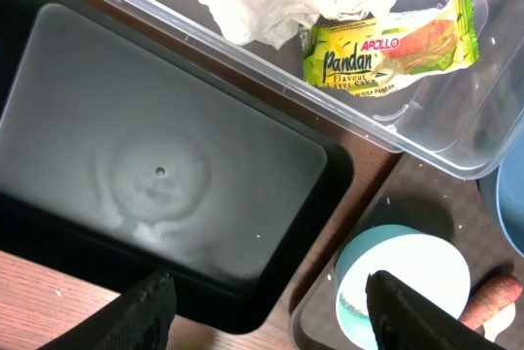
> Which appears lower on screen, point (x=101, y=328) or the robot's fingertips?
Point (x=101, y=328).
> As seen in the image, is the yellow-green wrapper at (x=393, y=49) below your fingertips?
No.
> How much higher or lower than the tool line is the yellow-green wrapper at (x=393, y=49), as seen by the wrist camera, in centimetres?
Up by 5.3 centimetres.
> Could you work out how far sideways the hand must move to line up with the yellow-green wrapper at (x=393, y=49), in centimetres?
Right by 9.8 centimetres.
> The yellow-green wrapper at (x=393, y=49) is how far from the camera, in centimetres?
24.5 centimetres.
